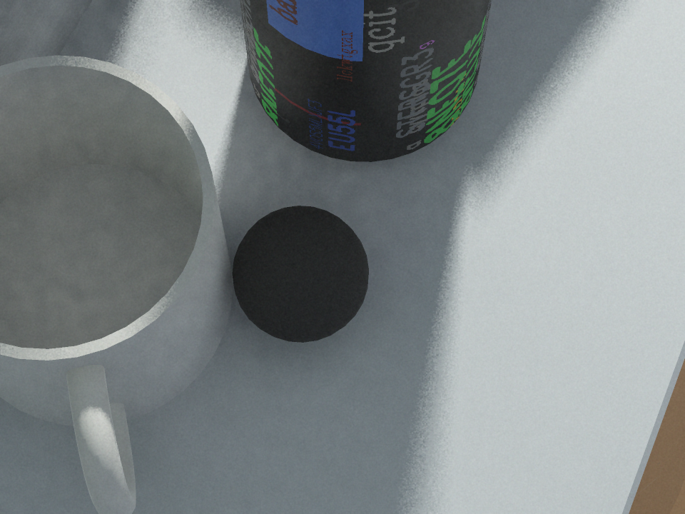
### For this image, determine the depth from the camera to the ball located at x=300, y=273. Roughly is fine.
about 47 centimeters

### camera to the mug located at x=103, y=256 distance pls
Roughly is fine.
about 51 centimeters

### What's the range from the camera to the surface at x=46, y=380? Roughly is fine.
about 45 centimeters

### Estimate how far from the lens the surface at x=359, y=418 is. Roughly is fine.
about 50 centimeters

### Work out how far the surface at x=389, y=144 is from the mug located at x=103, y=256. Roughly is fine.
about 9 centimeters

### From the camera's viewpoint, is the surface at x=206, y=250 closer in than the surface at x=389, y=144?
yep

